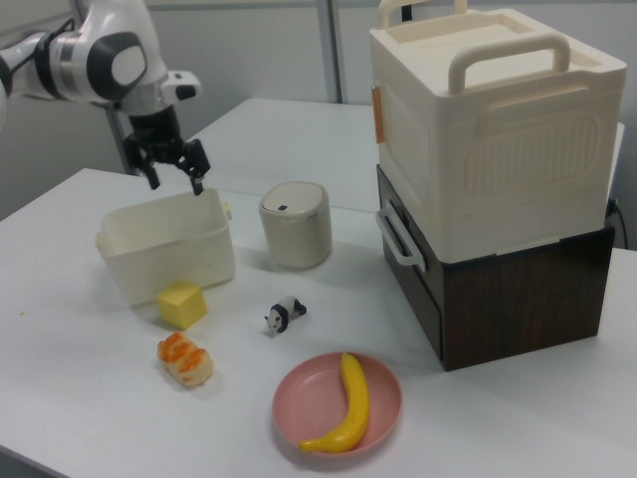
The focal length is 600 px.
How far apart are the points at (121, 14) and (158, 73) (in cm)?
10.5
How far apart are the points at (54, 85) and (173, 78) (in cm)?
18.7
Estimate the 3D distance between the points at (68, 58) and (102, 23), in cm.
6.9
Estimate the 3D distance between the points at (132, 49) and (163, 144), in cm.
19.7
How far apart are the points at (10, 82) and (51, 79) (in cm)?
5.1
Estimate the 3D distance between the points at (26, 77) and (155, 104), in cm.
18.5
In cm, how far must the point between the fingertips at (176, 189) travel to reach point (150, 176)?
5.1
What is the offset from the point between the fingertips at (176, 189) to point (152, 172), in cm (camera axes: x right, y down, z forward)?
-4.3, -3.0, -0.1
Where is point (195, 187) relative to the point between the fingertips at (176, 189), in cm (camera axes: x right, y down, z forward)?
4.1, -0.1, -3.3
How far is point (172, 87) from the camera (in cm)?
95.3
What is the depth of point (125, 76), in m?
0.85
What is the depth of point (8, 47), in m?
0.84
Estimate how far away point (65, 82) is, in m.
0.83
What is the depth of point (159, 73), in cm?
93.6
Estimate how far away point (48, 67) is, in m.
0.83
